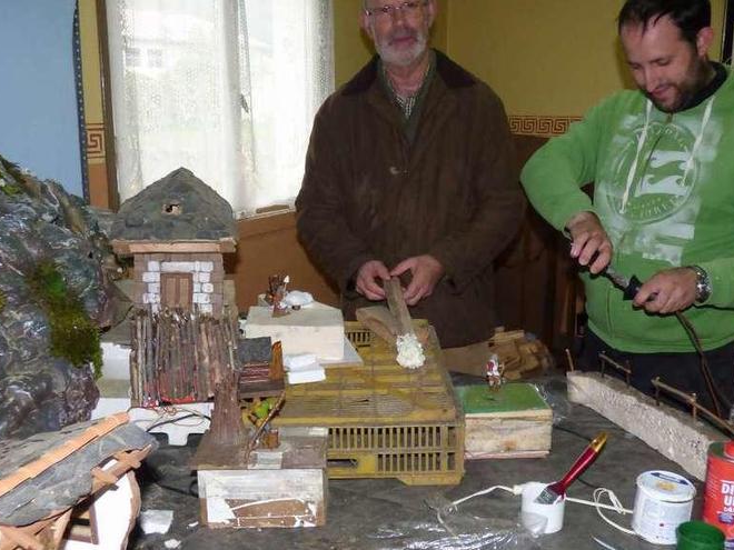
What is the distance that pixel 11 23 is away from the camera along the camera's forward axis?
3.00 meters

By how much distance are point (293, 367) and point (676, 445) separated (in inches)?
43.2

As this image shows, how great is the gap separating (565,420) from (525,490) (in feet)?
1.79

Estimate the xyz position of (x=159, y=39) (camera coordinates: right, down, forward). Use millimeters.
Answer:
(-1031, -1172, 3707)

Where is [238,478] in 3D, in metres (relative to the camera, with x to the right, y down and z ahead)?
(-0.30, 0.48, 1.76)

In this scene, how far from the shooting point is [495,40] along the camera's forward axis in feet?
19.9

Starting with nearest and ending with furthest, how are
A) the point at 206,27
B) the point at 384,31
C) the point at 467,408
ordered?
the point at 467,408, the point at 384,31, the point at 206,27

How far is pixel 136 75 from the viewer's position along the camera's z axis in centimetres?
363

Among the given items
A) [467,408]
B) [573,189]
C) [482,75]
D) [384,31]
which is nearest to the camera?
[467,408]

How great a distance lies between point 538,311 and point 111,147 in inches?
140

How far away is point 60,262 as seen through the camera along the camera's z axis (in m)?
2.40

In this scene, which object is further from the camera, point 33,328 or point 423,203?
point 423,203

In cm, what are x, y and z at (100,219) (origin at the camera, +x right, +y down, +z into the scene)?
(-105, -22, 295)

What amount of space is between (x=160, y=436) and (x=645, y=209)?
1.69 metres

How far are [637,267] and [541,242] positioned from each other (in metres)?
3.28

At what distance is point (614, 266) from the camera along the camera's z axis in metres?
2.51

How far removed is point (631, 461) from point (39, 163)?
2.59 meters

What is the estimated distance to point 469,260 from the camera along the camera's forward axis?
311 centimetres

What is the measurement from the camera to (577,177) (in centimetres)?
280

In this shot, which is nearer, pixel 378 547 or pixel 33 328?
pixel 378 547

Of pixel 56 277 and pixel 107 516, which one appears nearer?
pixel 107 516

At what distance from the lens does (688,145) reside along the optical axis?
7.82ft

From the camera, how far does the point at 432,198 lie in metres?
3.24
